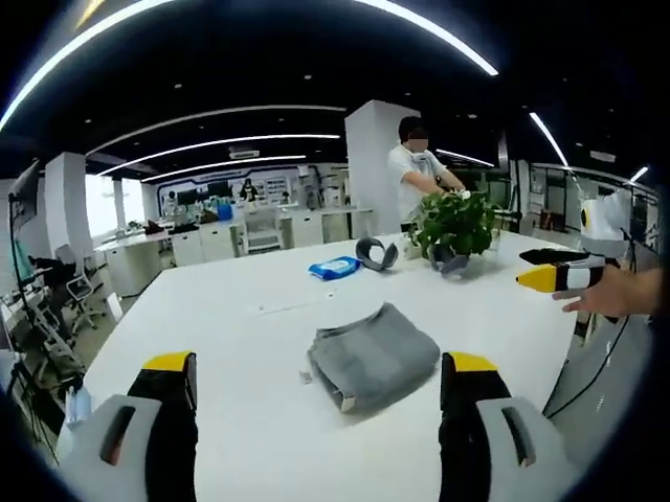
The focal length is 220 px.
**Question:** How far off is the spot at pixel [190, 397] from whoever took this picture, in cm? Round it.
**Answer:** 7 cm.

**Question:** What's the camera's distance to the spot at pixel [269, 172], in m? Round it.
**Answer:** 5.54 m.

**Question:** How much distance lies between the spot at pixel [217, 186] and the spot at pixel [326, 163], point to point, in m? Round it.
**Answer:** 3.06 m.

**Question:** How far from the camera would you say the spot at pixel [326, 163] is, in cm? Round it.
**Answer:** 588 cm.

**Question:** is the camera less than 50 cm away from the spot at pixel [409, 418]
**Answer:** Yep.

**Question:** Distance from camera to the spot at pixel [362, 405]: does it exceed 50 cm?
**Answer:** Nope.

